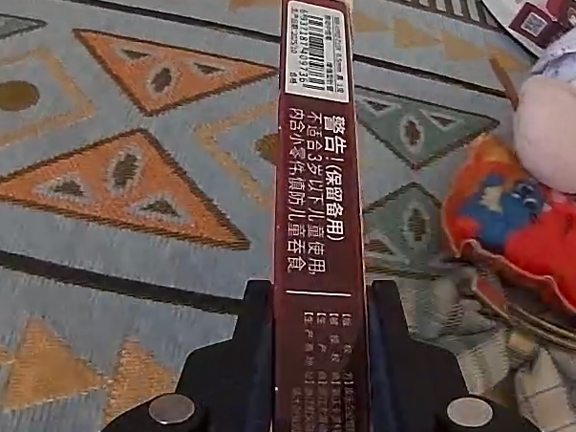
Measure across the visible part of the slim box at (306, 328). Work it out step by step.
Physical span ≈ 1.8 cm
Endpoints: (272, 329), (367, 327)
Span in the image = √((367 − 272)² + (329 − 327)²) = 95 px
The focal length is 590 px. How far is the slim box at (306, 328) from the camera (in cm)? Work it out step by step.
Depth = focal length × physical span / span in the image = 590 × 1.8 / 95 = 11.2 cm
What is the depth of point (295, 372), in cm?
10.3
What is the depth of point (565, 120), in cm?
18.6
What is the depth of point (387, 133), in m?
0.23
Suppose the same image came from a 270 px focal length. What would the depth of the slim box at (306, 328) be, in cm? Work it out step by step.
Depth = focal length × physical span / span in the image = 270 × 1.8 / 95 = 5.1 cm
